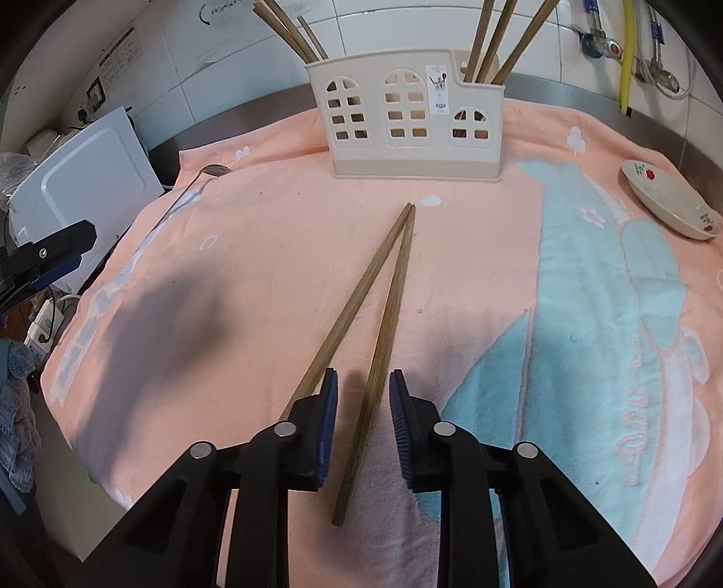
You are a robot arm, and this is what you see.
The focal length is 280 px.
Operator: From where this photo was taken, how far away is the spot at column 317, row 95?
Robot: 224 millimeters.
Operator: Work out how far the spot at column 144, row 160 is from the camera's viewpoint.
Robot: 376 millimeters.
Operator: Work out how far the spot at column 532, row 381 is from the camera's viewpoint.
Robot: 121 millimeters.
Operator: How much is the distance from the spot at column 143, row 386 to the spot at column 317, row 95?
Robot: 311 millimeters.
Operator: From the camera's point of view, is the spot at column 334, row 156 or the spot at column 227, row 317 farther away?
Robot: The spot at column 334, row 156.
